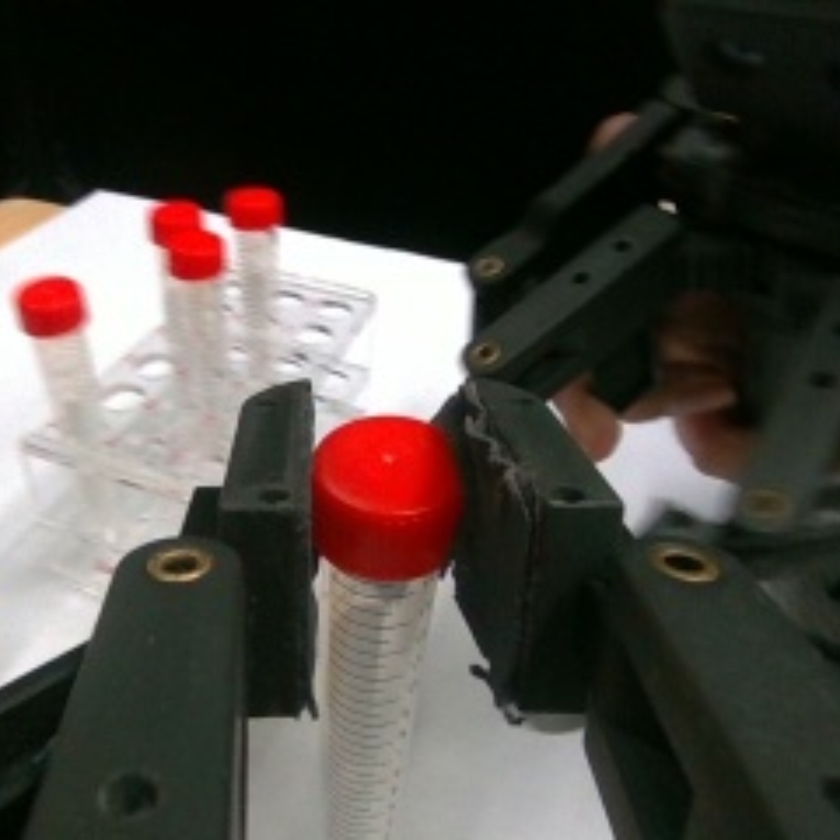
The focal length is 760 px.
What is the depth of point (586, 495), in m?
0.07
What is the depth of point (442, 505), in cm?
8.4
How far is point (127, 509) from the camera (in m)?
0.28
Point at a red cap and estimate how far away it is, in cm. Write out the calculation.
Pixel: (390, 498)
Opposite edges: (386, 418), (386, 579)
Size in pixels = 579 - 418 = 161 px
Actual size ~ 1.9 cm
Distance from the camera = focal length * actual size / size in pixels = 760 * 1.9 / 161 = 9.0 cm
